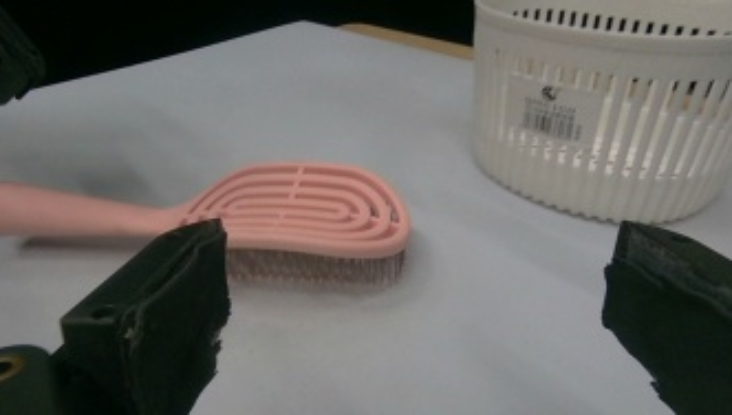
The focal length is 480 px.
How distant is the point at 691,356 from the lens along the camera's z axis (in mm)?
77

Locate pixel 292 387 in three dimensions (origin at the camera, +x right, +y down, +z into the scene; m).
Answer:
(-0.029, 0.071, 0.187)

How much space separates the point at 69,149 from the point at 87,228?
0.167 m

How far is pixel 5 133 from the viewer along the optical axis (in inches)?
15.96

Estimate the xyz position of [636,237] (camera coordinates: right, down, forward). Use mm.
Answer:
(51, 6, 90)

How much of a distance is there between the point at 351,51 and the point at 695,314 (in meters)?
0.508

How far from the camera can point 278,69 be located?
50.7 cm

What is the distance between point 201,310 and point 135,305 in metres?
0.018

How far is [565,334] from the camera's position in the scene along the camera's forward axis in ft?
0.657

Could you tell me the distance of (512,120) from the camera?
26.3cm

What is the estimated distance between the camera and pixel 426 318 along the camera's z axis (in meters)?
0.212

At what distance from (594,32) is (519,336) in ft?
0.447

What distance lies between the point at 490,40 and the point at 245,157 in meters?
0.186

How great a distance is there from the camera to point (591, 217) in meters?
0.264

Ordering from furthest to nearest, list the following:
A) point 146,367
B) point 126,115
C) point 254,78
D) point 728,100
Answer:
point 254,78 → point 126,115 → point 728,100 → point 146,367

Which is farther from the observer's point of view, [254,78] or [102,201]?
[254,78]

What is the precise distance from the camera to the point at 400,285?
0.230m

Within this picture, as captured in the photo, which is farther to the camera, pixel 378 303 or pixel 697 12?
pixel 697 12

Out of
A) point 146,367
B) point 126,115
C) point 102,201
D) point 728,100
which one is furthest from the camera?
point 126,115

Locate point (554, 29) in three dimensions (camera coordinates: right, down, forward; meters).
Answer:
(0.087, -0.081, 0.221)

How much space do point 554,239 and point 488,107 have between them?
3.34 inches

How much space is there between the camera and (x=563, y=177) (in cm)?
25.5

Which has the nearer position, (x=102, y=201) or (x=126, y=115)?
(x=102, y=201)
